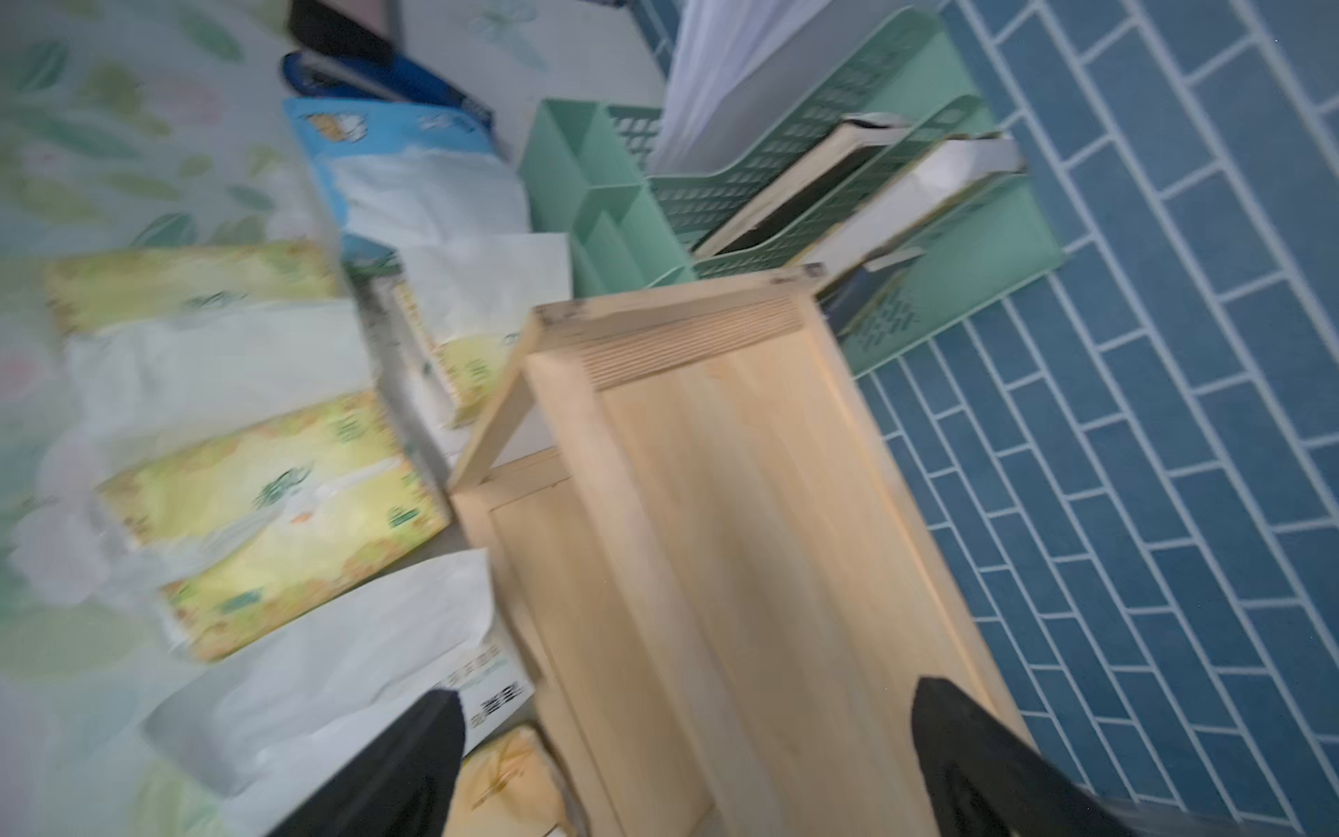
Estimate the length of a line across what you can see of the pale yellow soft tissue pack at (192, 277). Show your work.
Physical span ≈ 3.8 cm
Edge pixels: (189, 248), (197, 311)
Span in the image = √((197 - 189)² + (311 - 248)²) = 64 px
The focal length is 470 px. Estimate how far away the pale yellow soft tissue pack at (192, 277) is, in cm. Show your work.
Depth = focal length × physical span / span in the image = 470 × 3.8 / 64 = 27.9 cm
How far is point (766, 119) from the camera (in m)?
0.42
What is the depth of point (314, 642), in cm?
21.5
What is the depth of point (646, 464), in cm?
18.7
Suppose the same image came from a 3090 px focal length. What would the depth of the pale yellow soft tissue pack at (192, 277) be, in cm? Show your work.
Depth = focal length × physical span / span in the image = 3090 × 3.8 / 64 = 183.5 cm
